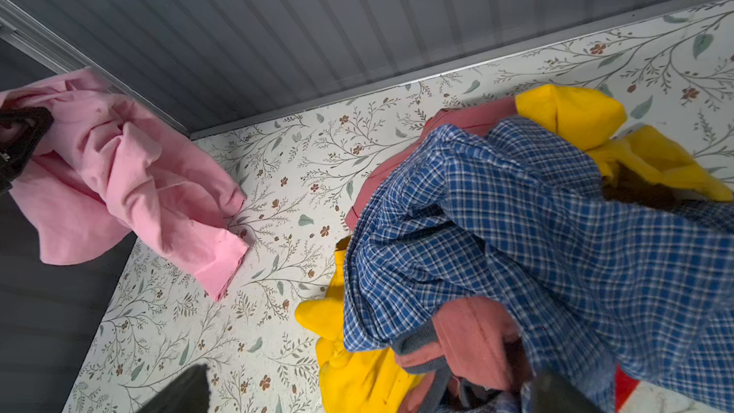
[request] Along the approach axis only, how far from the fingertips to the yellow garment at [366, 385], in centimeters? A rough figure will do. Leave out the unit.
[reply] 10
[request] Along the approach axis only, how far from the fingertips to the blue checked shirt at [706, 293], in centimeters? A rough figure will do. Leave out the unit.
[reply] 5
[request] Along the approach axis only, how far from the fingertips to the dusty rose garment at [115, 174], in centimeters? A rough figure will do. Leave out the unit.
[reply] 30
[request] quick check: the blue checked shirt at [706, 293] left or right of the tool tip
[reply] right
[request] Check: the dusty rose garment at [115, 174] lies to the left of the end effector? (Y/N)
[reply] Y
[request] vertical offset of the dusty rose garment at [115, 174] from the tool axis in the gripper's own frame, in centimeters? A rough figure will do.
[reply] down: 6
